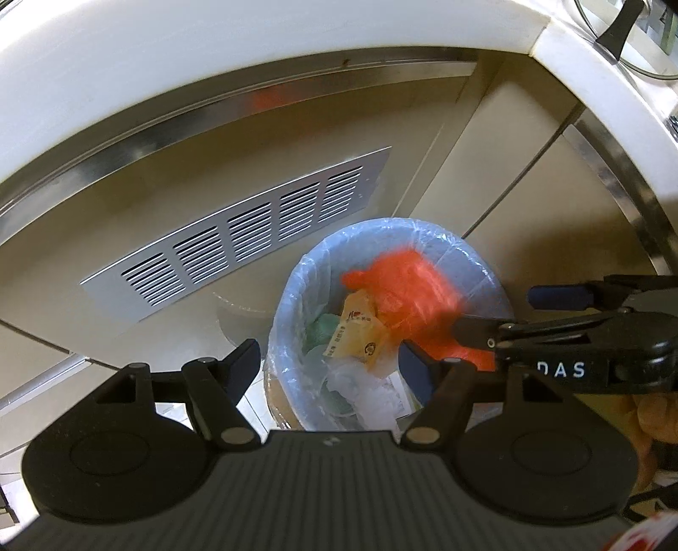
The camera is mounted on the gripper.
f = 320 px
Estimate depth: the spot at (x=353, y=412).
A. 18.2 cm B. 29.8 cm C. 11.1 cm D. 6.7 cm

B

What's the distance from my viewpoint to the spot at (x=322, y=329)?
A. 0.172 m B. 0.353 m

B

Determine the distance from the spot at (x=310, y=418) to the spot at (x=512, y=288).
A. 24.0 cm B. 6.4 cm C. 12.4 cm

A

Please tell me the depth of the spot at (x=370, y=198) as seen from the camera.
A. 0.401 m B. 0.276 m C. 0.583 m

B

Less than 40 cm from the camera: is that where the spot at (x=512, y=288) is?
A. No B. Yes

B

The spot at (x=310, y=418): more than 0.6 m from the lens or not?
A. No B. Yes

A

